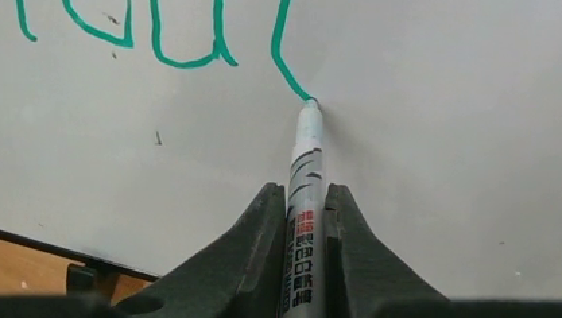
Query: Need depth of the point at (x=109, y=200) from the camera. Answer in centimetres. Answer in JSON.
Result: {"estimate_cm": 25.1}
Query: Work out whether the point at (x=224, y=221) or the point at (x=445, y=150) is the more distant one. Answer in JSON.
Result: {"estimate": "point at (x=224, y=221)"}
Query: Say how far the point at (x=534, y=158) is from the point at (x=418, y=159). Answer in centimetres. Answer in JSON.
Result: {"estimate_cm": 3.8}
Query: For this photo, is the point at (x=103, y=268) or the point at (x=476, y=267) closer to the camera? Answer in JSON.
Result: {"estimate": "point at (x=476, y=267)"}
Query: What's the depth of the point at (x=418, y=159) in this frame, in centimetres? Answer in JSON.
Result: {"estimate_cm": 19.7}
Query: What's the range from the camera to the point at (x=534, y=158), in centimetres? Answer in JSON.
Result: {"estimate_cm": 18.4}
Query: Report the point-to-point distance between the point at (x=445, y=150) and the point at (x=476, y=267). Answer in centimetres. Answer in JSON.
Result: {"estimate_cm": 6.1}
